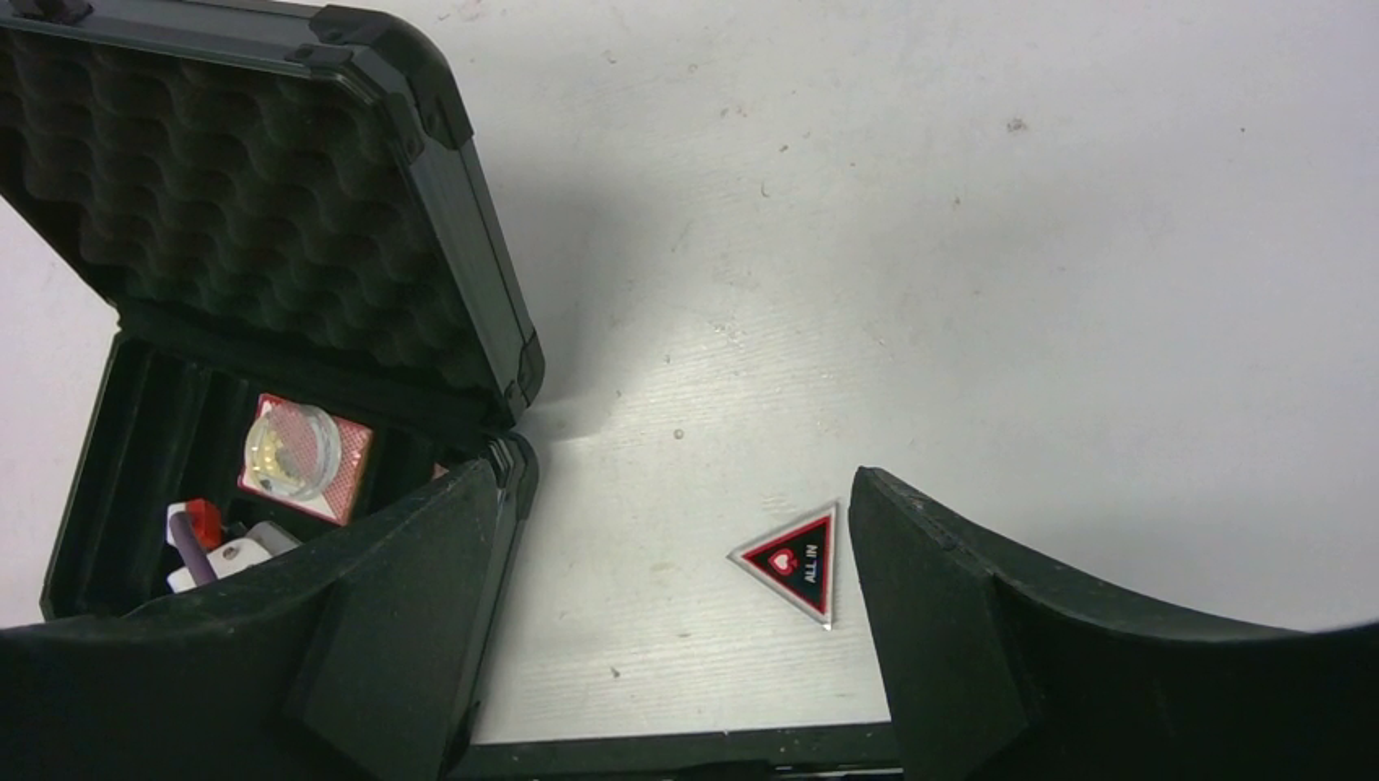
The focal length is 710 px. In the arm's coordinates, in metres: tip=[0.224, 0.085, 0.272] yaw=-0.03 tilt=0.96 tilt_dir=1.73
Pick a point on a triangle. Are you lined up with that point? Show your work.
Triangle: at (787, 557)
Spot straight below the gripper: (795, 452)
Error right in the picture ≈ -0.004 m
Error up in the picture ≈ -0.060 m
Picture right, in the arm's axes = (cos(yaw), sin(yaw)) = (cos(-0.03), sin(-0.03)) = (1.000, -0.030)
Picture up, in the arm's axes = (-sin(yaw), cos(yaw)) = (0.030, 1.000)
Move = error right × picture right + error up × picture up = -0.004 × (1.000, -0.030) + (-0.060) × (0.030, 1.000) = (-0.006, -0.060) m
Target = tip + move = (0.224, 0.085) + (-0.006, -0.060) = (0.218, 0.025) m
Distance to move = √((-0.006)² + (-0.060)²) = 0.060 m
Lined up (within 0.02 m)? 0.060 ≥ 0.02, so no
